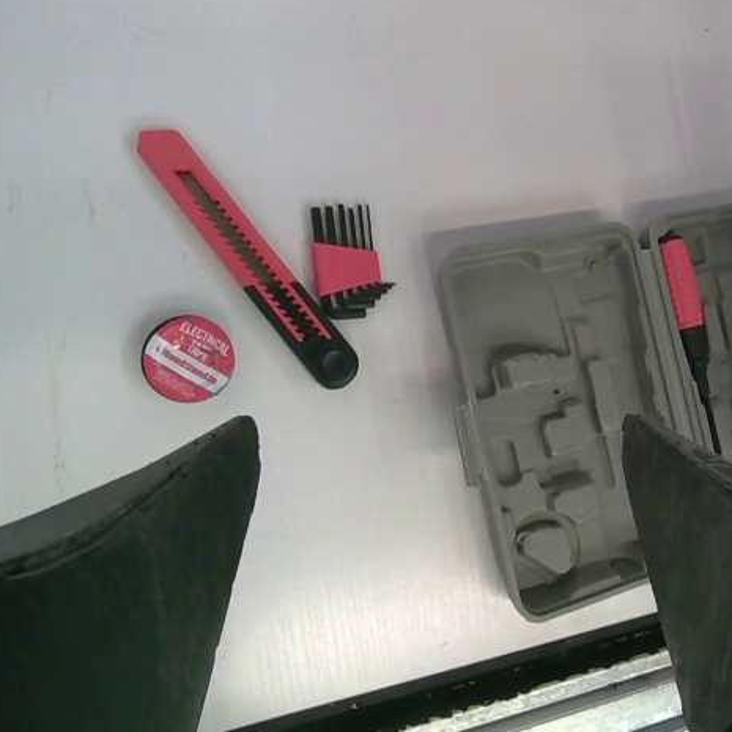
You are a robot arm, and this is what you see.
Ignore everything else; how wide is the red-and-black cutter at <183, 173> in centimetres? Format: JSON
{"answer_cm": 2.3}
Ignore everything else; how wide is the round red disc in centimetres? Format: JSON
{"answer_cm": 4.2}
Judging from the image, how far is the round red disc at <186, 353> from the red-and-black cutter at <183, 173> in centimetres? Format: JSON
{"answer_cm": 9.1}
From the camera, how far is the case in centimetres? Format: JSON
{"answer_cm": 35.1}
